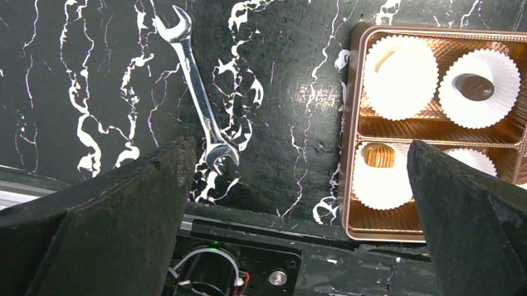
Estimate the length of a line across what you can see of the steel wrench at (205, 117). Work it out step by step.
True size: about 14.9 cm
Edges: (173, 27), (223, 166)
Apparent size = sqrt((223 - 173)^2 + (166 - 27)^2) = 148 px
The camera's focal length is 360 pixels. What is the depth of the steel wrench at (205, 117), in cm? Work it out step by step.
Depth = focal length * true size / apparent size = 360 * 14.9 / 148 = 36.2 cm
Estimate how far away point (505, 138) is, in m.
0.332
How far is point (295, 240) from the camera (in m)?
0.412
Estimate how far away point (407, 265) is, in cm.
42.5
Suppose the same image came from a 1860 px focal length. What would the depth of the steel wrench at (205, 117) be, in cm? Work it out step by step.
Depth = focal length * true size / apparent size = 1860 * 14.9 / 148 = 187.3 cm
